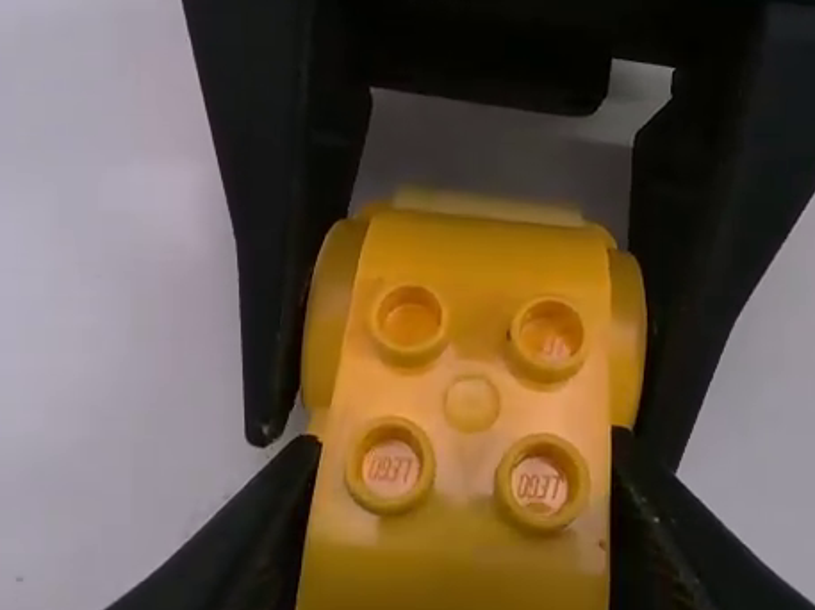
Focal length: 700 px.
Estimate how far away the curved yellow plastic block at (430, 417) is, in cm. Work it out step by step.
Physical span ≈ 4.2 cm
Edge pixels: (312, 414), (628, 424)
Apparent span = sqrt((628 - 312)^2 + (424 - 414)^2) = 316 px
Depth = focal length * physical span / apparent span = 700 * 4.2 / 316 = 9.3 cm
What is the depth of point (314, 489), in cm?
7.9
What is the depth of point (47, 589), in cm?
11.8
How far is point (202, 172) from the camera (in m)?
0.160
